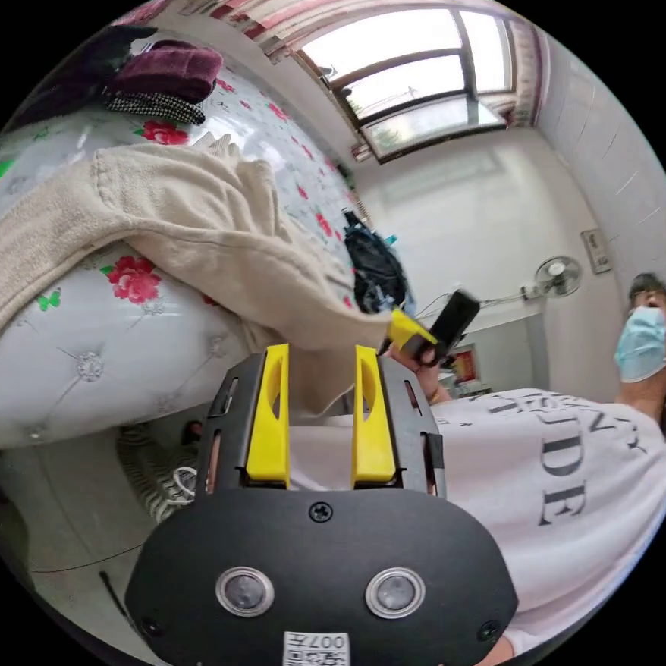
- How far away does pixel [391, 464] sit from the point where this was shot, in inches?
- ~2.4in
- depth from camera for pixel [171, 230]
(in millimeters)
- ~224mm
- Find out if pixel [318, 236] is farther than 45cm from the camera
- yes
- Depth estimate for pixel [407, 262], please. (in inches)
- ~73.9in
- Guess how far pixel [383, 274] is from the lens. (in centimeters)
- ~115.0cm
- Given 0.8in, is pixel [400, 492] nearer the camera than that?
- no
